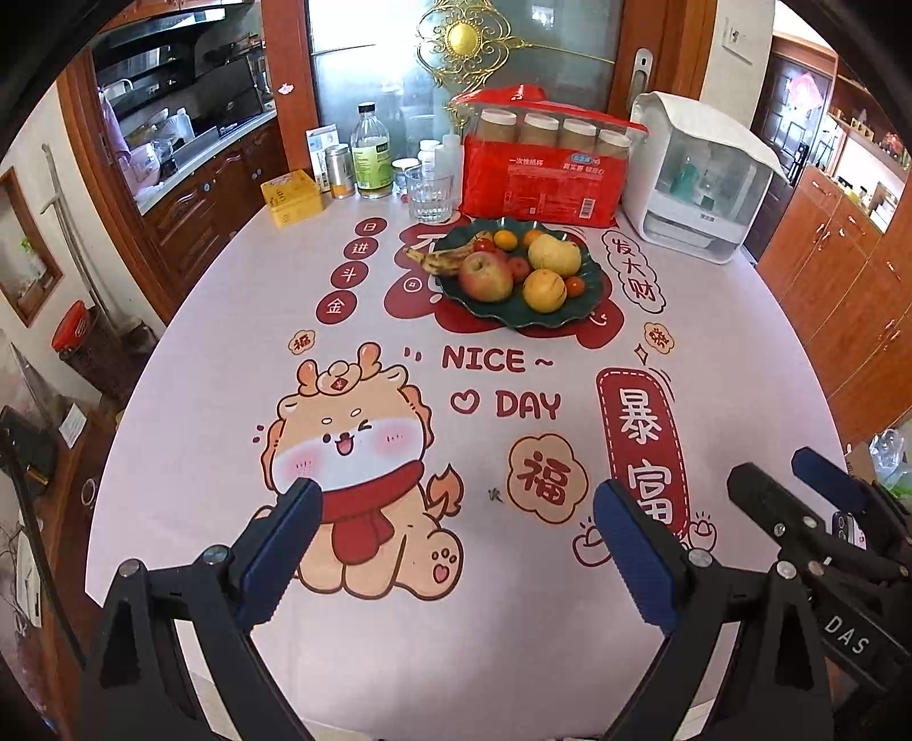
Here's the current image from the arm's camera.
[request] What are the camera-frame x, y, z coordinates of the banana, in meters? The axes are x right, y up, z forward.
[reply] (-0.014, 0.152, 0.414)
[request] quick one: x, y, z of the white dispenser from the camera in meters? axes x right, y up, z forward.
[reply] (0.430, 0.366, 0.420)
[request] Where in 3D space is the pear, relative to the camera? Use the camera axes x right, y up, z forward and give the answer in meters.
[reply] (0.130, 0.169, 0.418)
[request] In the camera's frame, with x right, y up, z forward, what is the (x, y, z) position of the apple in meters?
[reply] (0.037, 0.125, 0.387)
